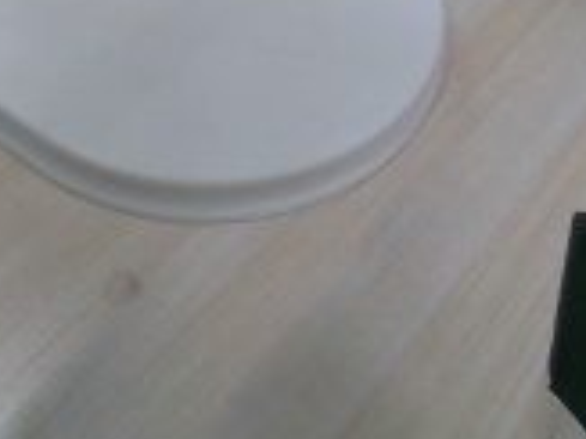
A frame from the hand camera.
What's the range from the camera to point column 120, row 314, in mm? 134
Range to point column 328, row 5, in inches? 6.7
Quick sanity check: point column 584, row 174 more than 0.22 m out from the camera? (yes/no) No
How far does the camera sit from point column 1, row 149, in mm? 146
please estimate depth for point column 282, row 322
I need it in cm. 13.8
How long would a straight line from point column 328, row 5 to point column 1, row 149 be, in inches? 3.0
